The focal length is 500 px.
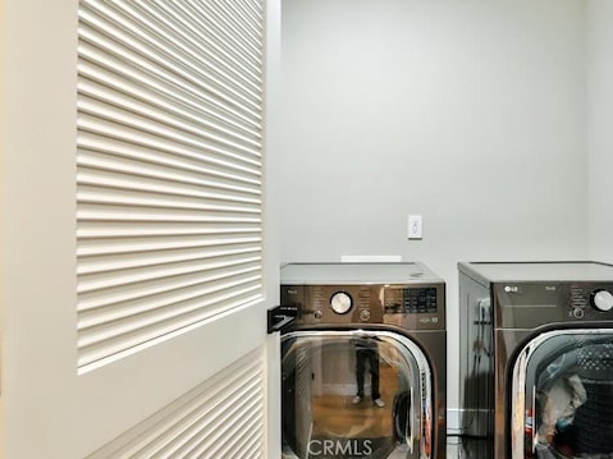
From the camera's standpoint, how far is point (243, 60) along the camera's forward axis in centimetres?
113

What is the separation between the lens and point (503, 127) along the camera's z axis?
2.38m

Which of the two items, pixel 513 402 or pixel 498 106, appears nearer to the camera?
pixel 513 402

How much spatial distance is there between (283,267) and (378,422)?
0.78 metres

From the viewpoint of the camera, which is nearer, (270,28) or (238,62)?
(238,62)

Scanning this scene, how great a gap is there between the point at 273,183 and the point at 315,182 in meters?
1.10

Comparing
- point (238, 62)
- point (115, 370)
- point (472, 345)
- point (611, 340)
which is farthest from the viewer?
point (472, 345)

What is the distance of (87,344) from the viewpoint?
2.00 ft

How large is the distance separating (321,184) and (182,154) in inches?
63.6

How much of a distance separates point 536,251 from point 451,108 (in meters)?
0.79

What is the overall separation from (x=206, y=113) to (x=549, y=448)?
4.77ft

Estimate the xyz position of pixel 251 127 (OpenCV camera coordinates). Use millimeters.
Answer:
(-132, -245, 1189)

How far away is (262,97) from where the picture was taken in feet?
4.15

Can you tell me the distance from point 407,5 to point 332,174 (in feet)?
2.90

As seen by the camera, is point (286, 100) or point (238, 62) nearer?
point (238, 62)

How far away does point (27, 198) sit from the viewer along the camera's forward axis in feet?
1.66

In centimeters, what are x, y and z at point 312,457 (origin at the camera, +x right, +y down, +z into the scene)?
(2, 78, 170)

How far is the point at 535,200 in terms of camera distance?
7.78 ft

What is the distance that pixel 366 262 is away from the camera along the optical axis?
238cm

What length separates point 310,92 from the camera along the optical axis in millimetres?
2415

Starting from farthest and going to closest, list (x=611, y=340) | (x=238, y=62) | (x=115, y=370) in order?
1. (x=611, y=340)
2. (x=238, y=62)
3. (x=115, y=370)

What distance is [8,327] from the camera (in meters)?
0.48

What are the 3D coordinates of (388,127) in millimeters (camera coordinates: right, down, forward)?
(393, -493, 2404)
